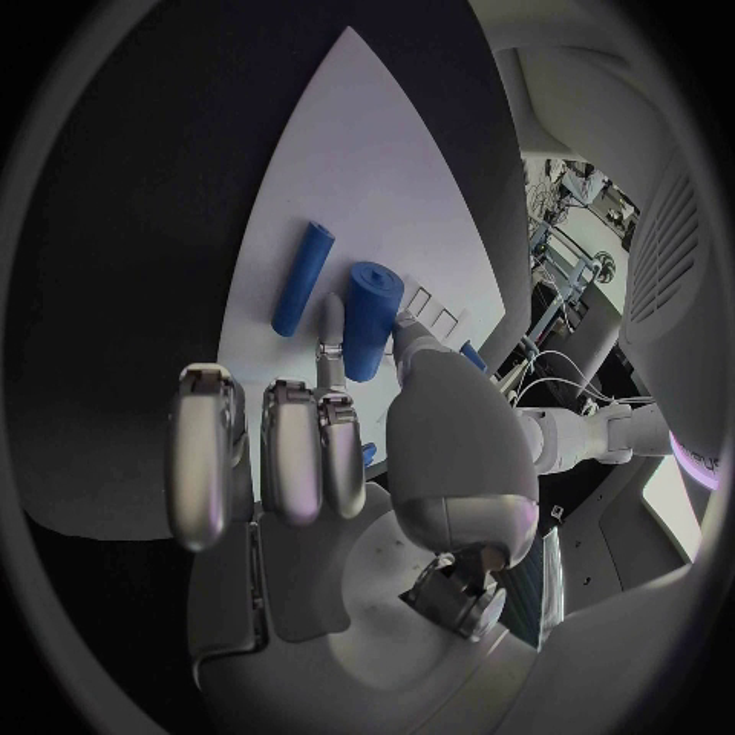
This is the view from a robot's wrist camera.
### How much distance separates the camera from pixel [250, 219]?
3.0 inches.

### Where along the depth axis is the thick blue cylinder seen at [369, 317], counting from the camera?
4.5 inches.

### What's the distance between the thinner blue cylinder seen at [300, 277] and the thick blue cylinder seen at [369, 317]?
1.6 inches.

